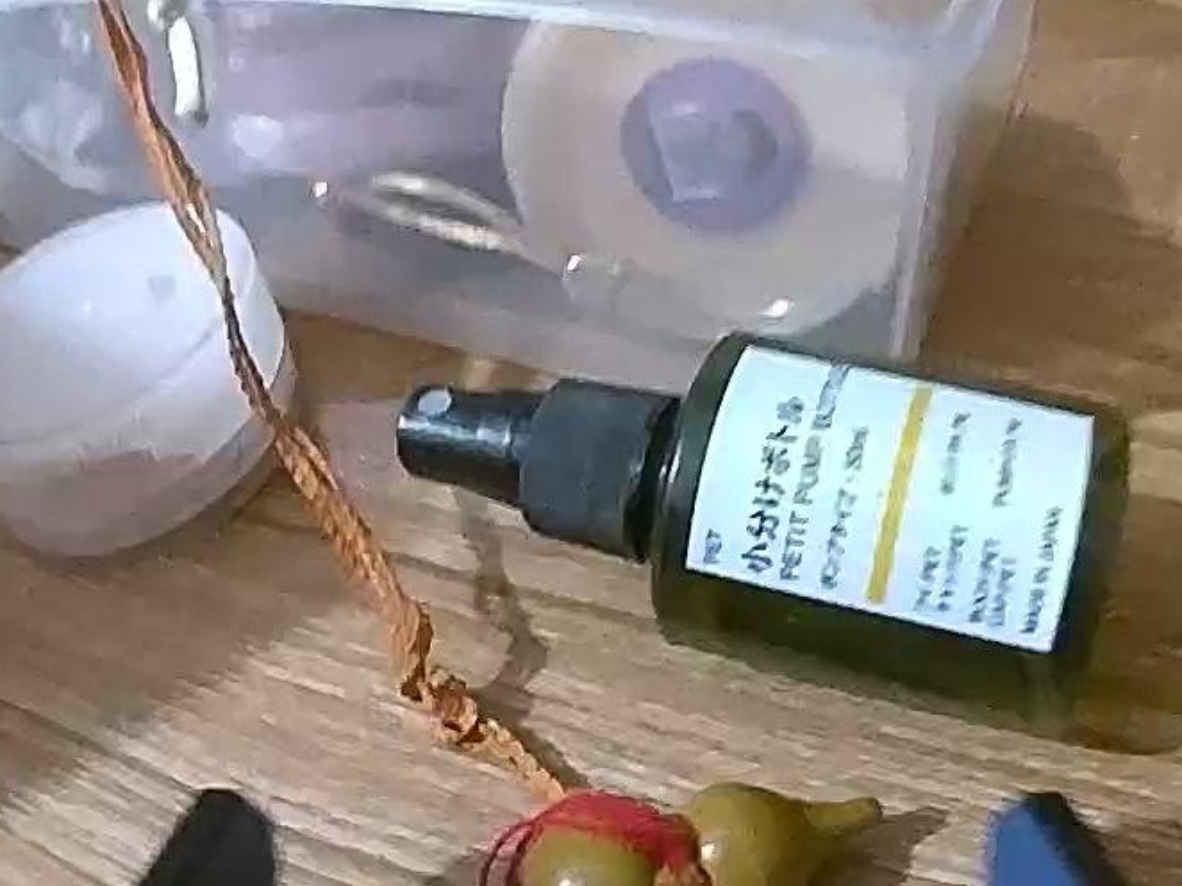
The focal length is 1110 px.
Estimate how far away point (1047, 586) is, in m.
0.111
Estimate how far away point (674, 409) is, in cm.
13.9
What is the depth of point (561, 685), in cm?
15.0
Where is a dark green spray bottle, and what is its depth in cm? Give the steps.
Pixel: (818, 511)
Edges: (720, 649), (789, 348)
Size in the image = √((789 − 720)² + (649 − 348)²) = 309 px
True size ≈ 3.6 cm
Depth = focal length × true size ÷ size in the image = 1110 × 3.6 ÷ 309 = 12.9 cm
